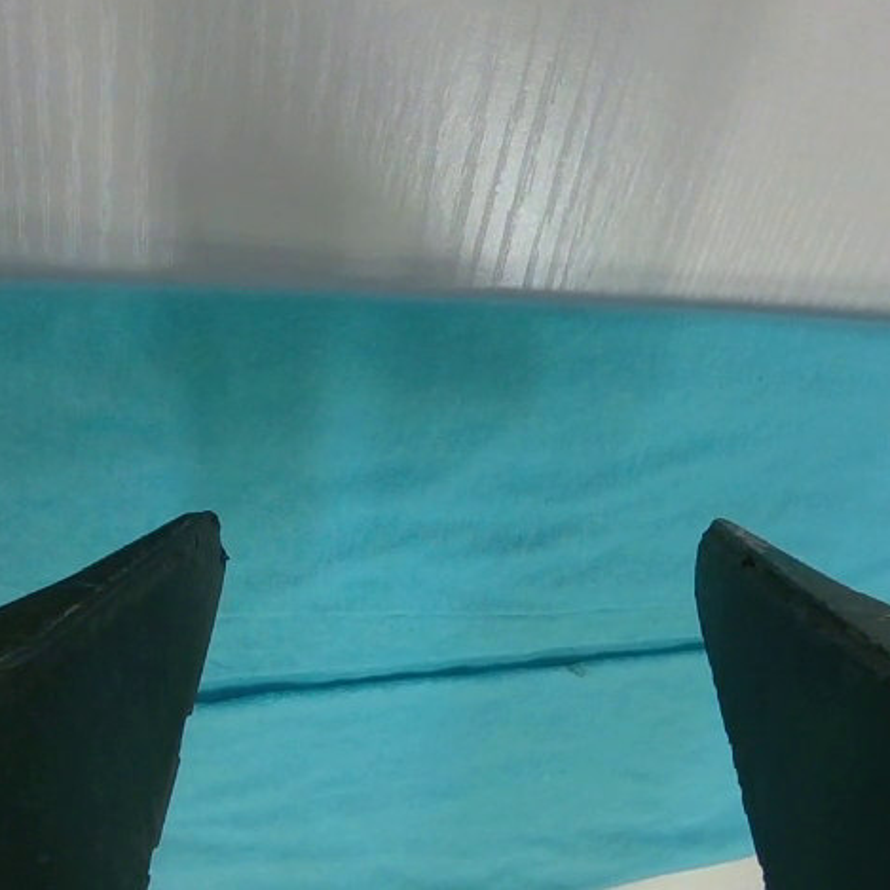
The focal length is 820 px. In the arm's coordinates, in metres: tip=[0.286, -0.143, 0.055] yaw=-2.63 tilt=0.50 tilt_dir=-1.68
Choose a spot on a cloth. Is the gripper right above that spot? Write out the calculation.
Cloth: at (467, 462)
Where the gripper would land: (396, 445)
Error right in the image ≈ 0.017 m
Error up in the image ≈ -0.007 m
Image right, in the arm's axes = (cos(yaw), sin(yaw)) = (cos(-2.63), sin(-2.63)) = (-0.872, -0.490)
Image up, in the arm's axes = (-sin(yaw), cos(yaw)) = (0.490, -0.872)
Move = error right · image right + error up · image up = 0.017 · (-0.872, -0.490) + (-0.007) · (0.490, -0.872) = (-0.018, -0.002) m
New position = tip + move = (0.286, -0.143) + (-0.018, -0.002) = (0.268, -0.145) m
Length of the move = √((-0.018)² + (-0.002)²) = 0.018 m
Lined up (within 0.02 m)? 0.018 < 0.02, so yes
